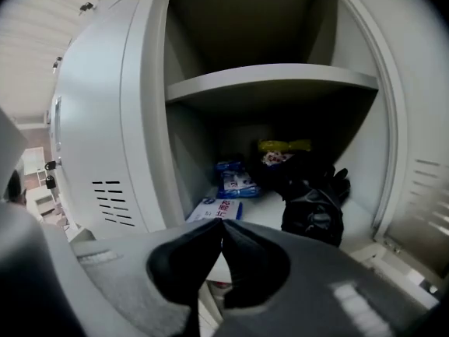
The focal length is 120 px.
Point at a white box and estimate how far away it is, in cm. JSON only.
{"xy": [218, 210], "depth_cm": 19.2}
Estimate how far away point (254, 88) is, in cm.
14.1
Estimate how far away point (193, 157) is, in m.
0.24
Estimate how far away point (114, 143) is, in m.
0.10
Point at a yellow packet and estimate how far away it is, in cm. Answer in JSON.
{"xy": [283, 148], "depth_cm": 32.1}
